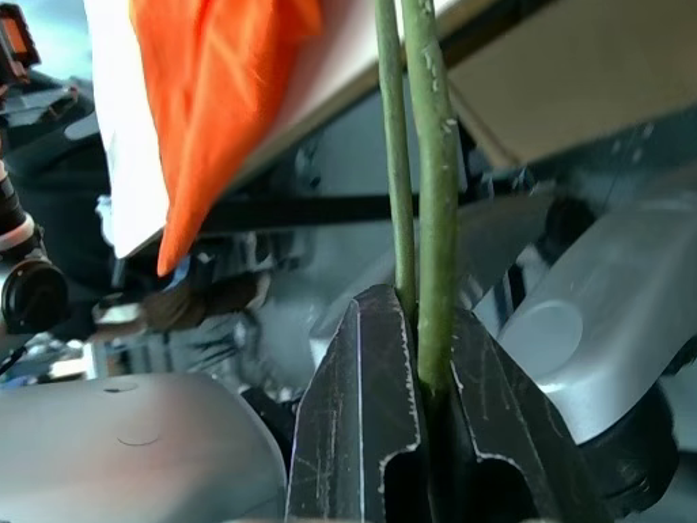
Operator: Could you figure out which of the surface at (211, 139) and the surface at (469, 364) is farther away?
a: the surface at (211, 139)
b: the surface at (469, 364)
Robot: a
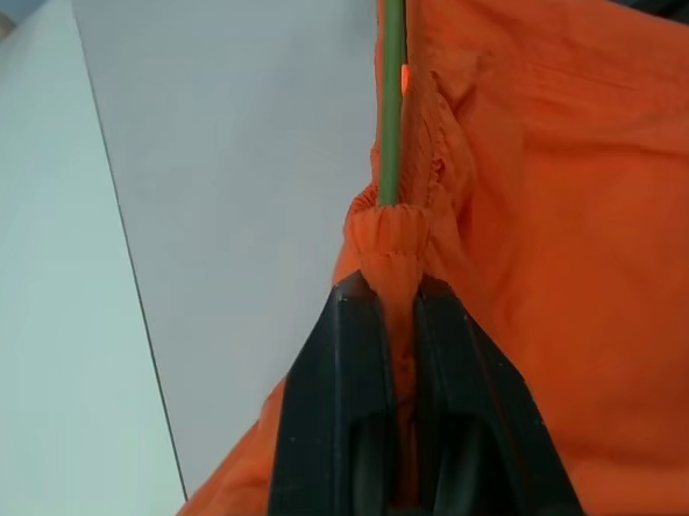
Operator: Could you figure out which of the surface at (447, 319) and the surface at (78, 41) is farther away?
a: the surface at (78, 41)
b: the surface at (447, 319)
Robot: a
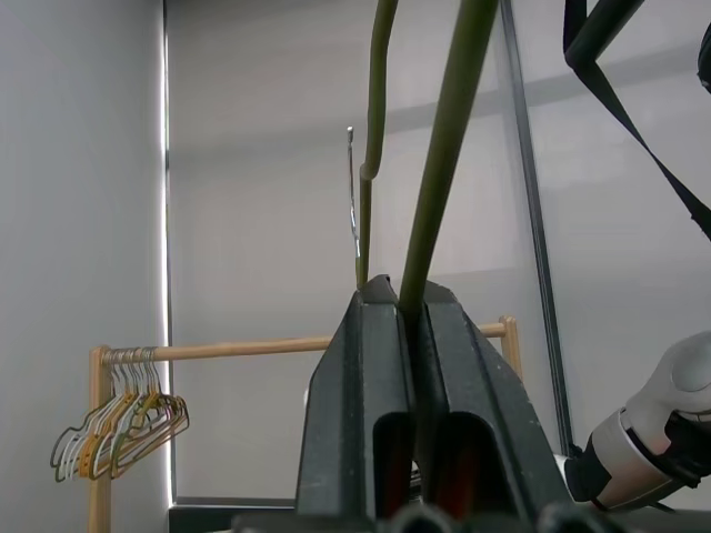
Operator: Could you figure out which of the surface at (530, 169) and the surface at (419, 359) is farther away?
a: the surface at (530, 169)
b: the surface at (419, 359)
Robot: a
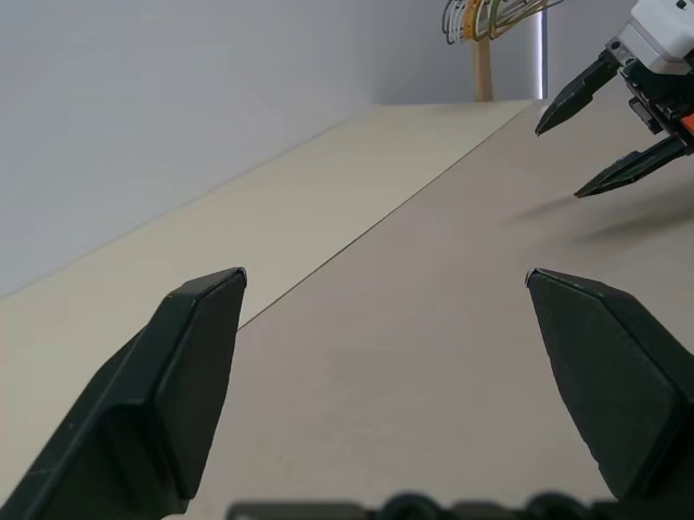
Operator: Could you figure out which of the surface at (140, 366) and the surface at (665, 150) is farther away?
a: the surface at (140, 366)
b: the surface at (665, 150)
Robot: b
